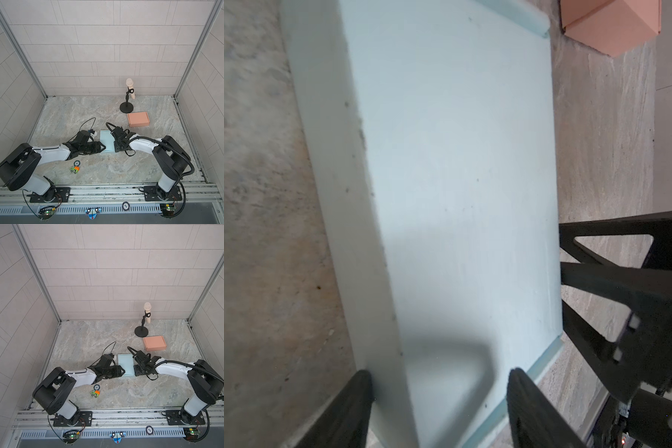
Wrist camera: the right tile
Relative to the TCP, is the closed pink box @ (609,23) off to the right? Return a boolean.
true
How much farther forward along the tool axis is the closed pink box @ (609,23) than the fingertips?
20.0 centimetres
